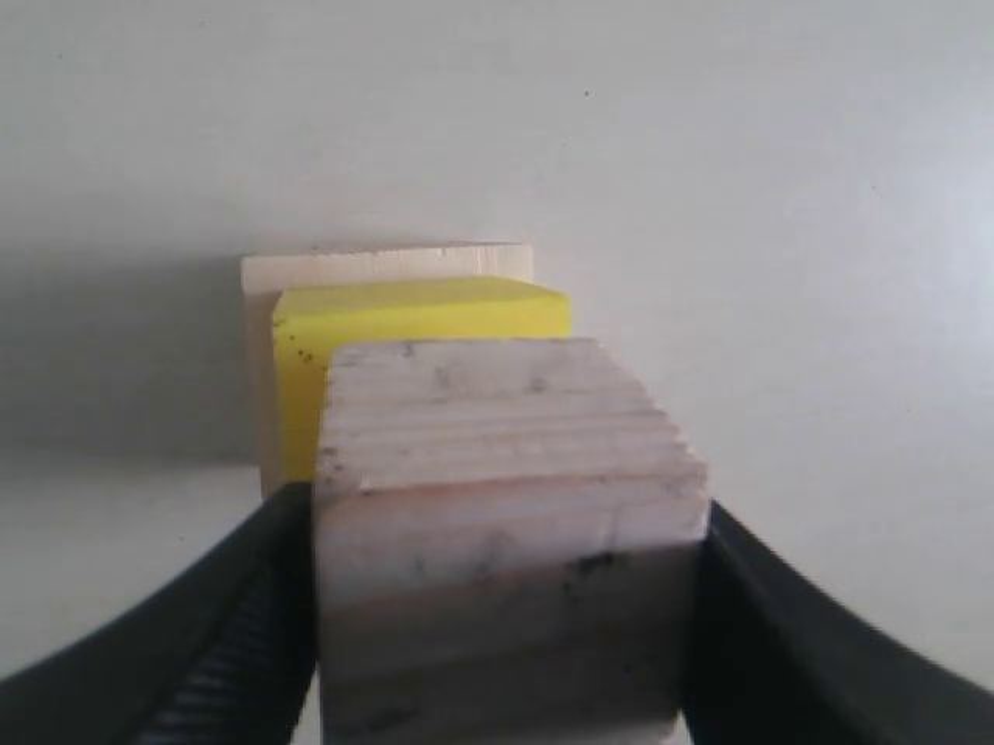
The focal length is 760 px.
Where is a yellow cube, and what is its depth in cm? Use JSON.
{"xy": [319, 318], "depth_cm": 14.8}
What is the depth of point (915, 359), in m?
0.354
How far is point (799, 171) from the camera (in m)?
0.327
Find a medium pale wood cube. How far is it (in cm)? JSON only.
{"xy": [513, 500], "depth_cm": 9.0}
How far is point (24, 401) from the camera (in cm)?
26.3
